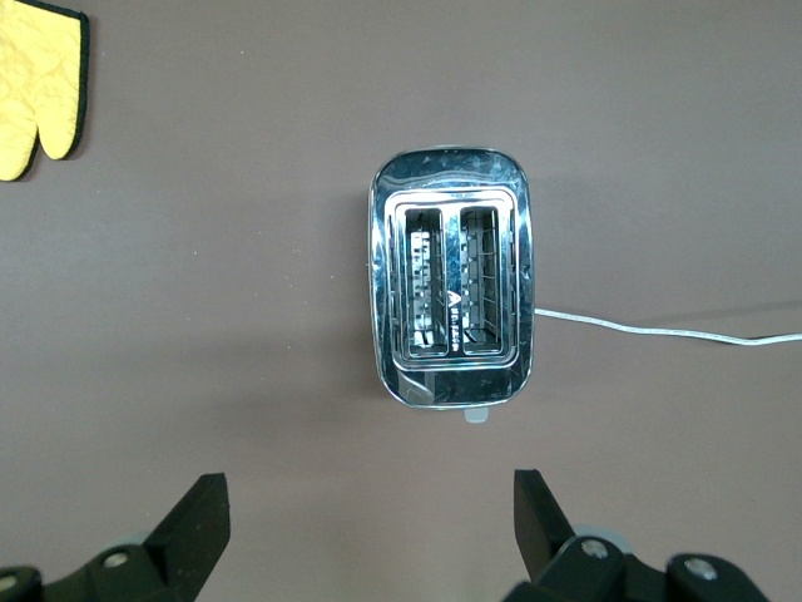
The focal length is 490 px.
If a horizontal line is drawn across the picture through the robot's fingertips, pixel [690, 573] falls below it.
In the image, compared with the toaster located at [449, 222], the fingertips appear lower.
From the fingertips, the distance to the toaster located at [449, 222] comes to 320 mm.
